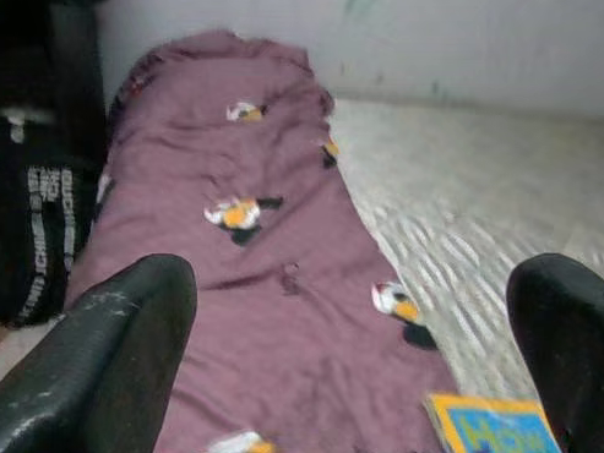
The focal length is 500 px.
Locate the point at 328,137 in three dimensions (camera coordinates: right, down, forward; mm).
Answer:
(61, -197, 1129)

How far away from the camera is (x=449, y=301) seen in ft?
2.337

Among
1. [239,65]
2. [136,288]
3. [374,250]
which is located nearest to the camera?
[136,288]

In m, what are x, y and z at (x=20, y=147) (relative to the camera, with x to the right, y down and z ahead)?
(-0.571, -0.159, 1.041)

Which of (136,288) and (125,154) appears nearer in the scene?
(136,288)

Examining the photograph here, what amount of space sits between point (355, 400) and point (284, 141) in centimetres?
64.8

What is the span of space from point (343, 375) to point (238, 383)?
0.110 metres

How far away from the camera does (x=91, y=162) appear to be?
1.130 m

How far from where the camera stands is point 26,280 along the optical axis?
1.046 metres

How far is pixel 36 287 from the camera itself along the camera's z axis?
3.463 ft

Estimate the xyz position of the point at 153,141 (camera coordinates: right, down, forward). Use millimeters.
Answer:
(-279, -159, 962)

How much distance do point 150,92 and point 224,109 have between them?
0.164 m

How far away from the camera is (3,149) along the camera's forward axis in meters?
1.038

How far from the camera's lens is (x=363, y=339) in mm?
592

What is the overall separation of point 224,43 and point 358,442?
3.591ft

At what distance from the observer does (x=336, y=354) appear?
1.847 ft

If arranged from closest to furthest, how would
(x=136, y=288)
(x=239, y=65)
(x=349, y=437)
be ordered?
(x=136, y=288) → (x=349, y=437) → (x=239, y=65)

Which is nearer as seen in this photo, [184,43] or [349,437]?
[349,437]

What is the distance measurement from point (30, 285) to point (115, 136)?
35.8 cm

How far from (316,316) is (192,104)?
656 millimetres

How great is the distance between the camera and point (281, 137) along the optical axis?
1042 mm

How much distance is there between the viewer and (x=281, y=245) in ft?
2.430

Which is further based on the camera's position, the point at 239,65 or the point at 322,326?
the point at 239,65
